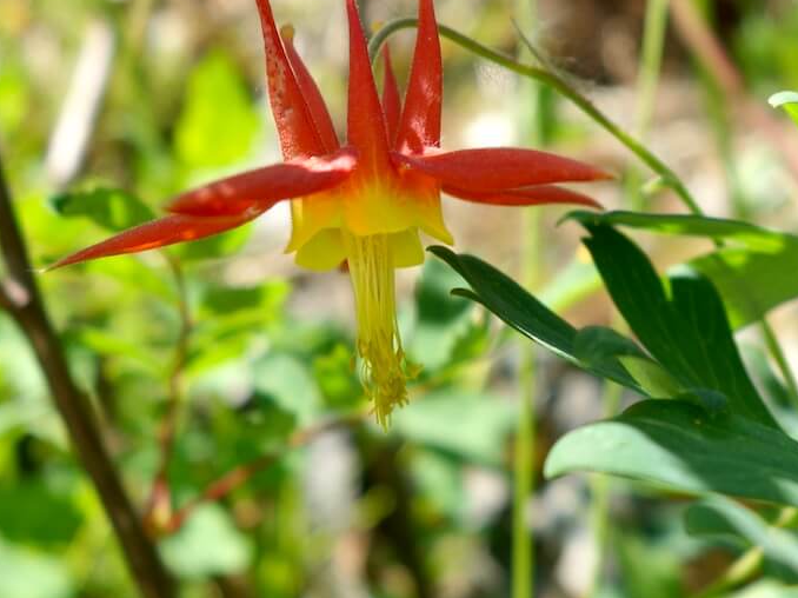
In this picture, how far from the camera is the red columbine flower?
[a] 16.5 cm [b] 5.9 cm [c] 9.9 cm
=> [a]
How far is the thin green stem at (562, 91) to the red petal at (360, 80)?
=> 1.7 cm
